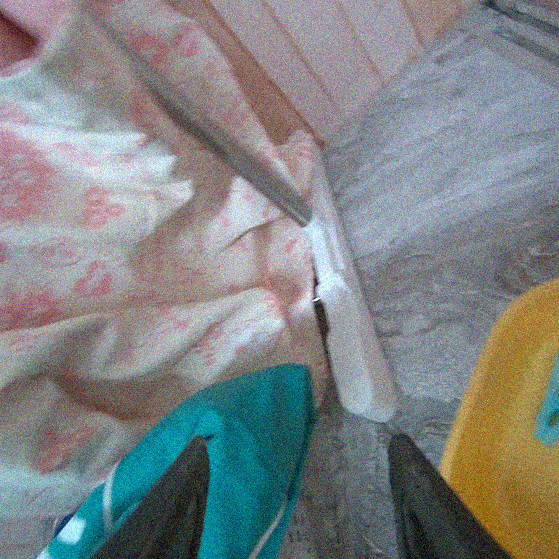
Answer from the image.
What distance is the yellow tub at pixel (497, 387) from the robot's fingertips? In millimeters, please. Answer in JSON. {"estimate_mm": 154}
